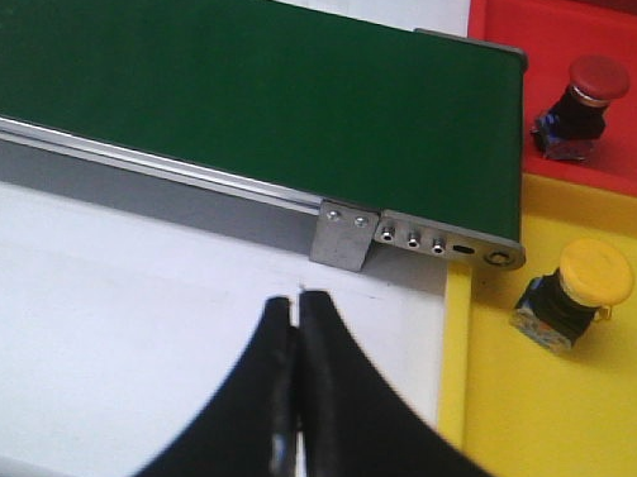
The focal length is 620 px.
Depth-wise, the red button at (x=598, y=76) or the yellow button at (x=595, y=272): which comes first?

yellow button

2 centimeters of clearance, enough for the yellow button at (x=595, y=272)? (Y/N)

N

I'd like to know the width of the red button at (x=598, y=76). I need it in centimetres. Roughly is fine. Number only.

4

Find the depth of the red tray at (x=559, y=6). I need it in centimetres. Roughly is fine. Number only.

56

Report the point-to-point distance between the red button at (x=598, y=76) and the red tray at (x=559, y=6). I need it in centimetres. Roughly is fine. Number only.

19

